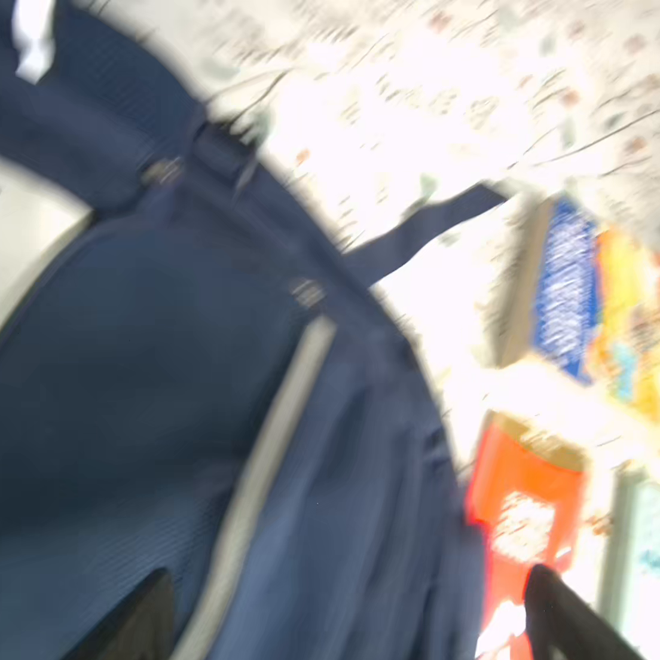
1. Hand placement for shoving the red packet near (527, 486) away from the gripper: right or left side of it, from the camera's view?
left
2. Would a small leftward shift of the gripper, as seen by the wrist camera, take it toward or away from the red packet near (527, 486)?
away from
